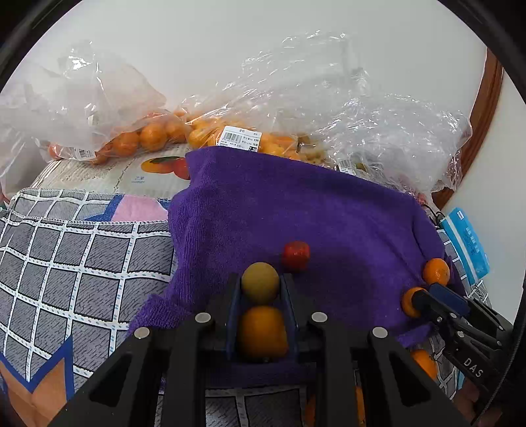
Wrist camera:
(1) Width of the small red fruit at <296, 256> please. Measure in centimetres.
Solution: I'd estimate 2 cm.
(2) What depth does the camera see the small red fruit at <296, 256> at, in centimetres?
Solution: The camera is 15 cm from the small red fruit at <296, 256>.
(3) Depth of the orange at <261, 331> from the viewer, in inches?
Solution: 4 in.
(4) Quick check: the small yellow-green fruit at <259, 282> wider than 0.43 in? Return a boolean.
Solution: True
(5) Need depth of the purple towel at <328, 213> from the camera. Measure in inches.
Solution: The depth is 9 in.
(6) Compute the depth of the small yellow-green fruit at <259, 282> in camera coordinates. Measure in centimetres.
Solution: About 11 cm from the camera.
